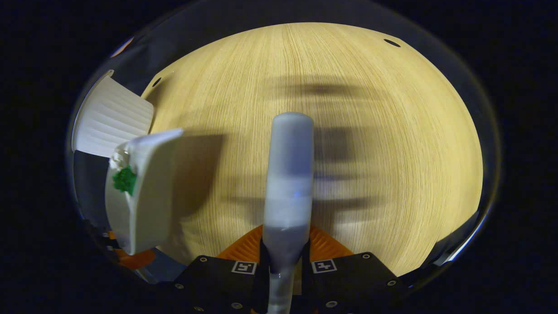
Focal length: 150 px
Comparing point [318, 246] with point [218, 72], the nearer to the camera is point [318, 246].
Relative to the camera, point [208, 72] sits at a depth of 7.0 inches.
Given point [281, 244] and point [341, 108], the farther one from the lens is point [341, 108].
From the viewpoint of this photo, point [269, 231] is 3.5 inches away.
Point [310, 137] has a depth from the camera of 4.1 inches.
